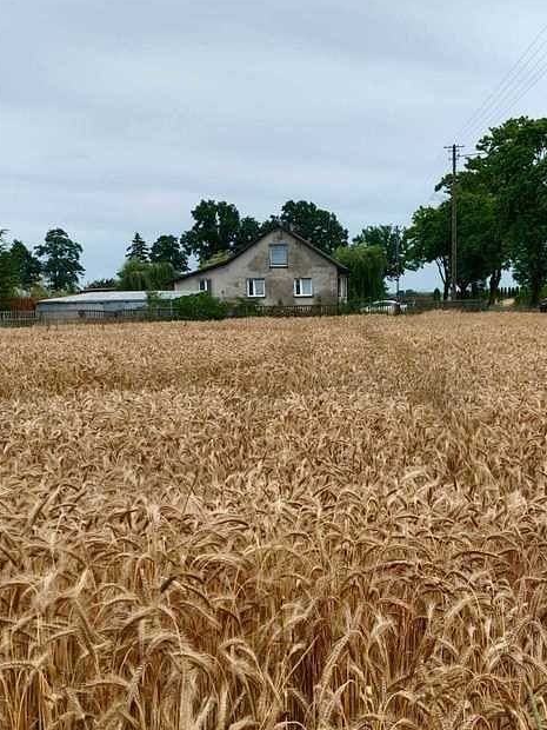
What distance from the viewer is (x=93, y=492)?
4796mm

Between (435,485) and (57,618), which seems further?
(435,485)

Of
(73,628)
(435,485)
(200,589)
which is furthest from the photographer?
(435,485)

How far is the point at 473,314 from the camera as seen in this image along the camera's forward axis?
6170 centimetres

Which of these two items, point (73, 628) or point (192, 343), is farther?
point (192, 343)

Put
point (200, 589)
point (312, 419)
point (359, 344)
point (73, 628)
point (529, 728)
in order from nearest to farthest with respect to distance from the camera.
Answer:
1. point (529, 728)
2. point (73, 628)
3. point (200, 589)
4. point (312, 419)
5. point (359, 344)

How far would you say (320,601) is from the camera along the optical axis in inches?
125

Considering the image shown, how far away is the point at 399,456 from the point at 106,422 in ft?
11.1

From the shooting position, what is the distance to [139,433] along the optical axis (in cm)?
736

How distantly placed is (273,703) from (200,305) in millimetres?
64224

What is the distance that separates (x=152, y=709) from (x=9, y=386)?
12465 mm

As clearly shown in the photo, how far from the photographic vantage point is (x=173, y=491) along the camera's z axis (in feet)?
16.4

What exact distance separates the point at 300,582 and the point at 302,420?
16.6 feet

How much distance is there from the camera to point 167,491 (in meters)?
4.97

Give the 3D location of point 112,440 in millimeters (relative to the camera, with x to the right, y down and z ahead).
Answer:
(-1462, 704, 7110)

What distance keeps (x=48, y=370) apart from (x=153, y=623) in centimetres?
1473

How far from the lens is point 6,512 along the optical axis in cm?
393

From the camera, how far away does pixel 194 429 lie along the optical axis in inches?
305

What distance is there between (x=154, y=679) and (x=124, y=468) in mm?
3210

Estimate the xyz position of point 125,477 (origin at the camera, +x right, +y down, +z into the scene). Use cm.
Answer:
(-103, 79, 539)

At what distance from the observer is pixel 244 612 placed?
10.1 feet

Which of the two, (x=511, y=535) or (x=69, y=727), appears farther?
(x=511, y=535)

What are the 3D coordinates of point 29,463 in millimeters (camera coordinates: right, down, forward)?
(-1961, 806, 6341)
